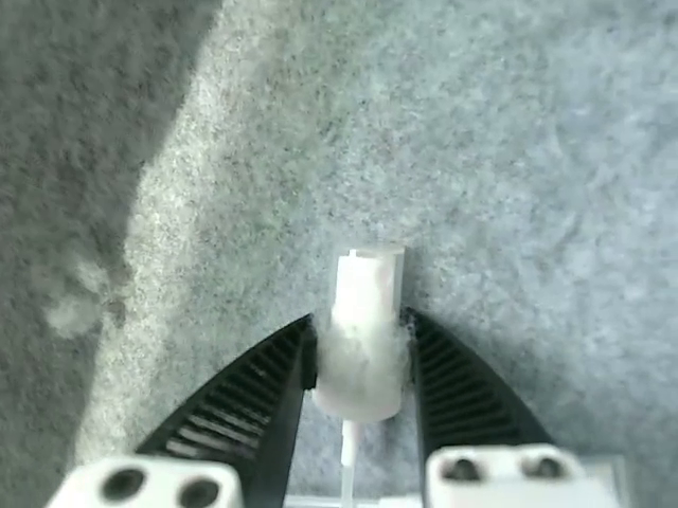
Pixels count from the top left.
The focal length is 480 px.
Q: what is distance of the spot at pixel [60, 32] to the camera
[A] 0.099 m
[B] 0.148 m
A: [B] 0.148 m
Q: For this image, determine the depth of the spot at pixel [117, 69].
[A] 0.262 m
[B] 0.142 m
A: [B] 0.142 m
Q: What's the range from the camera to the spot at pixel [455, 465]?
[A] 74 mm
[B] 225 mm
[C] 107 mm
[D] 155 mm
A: [A] 74 mm
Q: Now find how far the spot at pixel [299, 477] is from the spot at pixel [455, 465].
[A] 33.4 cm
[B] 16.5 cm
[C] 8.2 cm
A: [C] 8.2 cm
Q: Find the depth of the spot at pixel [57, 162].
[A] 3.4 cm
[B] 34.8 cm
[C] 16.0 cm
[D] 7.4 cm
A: [C] 16.0 cm
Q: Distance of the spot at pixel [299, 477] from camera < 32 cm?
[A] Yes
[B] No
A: [A] Yes
